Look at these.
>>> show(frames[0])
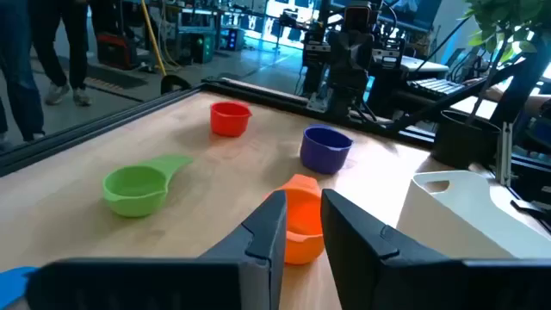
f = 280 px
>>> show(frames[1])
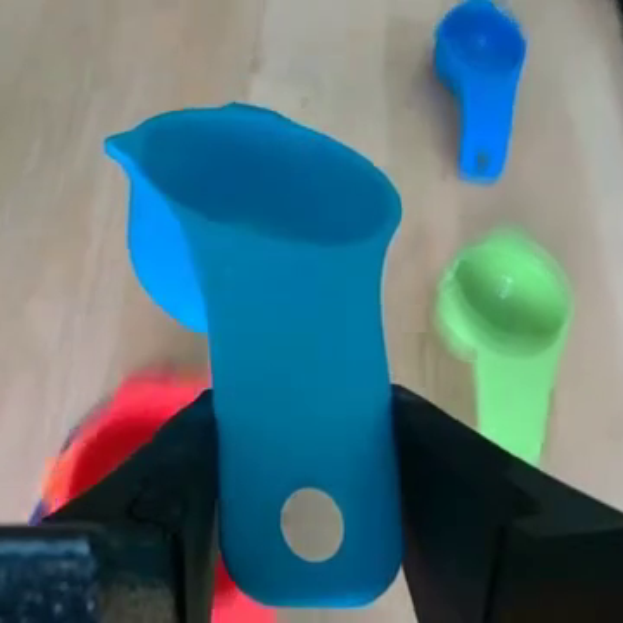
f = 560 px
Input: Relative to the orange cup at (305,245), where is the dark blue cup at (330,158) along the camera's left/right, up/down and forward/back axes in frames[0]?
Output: right by 5.8 cm, then up by 8.0 cm, then forward by 18.9 cm
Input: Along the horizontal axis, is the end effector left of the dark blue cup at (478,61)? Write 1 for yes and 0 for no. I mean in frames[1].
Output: 1
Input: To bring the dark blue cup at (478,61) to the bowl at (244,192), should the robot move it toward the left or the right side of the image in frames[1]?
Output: left
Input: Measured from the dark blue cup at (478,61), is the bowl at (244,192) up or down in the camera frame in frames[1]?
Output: down
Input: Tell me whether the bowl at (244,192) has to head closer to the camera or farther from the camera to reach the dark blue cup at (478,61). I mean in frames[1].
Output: farther
